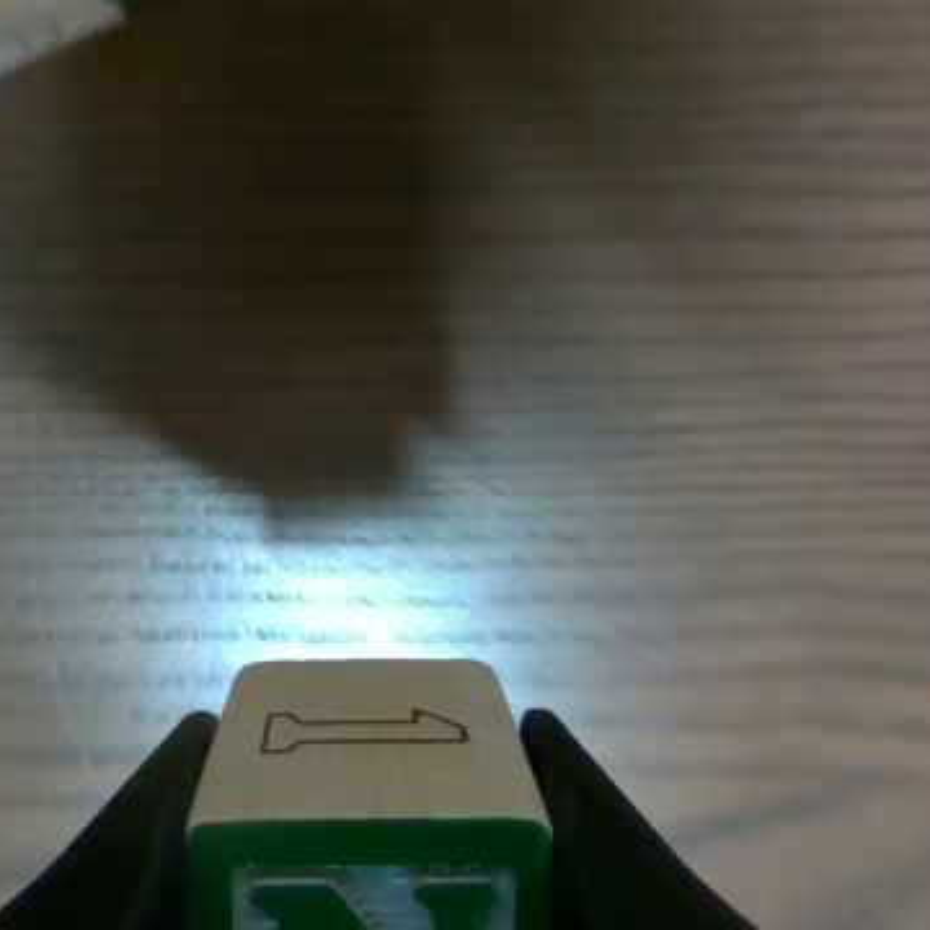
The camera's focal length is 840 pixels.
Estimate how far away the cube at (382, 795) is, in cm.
7.1
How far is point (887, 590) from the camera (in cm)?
13.7
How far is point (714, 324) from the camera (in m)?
0.12
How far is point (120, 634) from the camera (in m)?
0.13
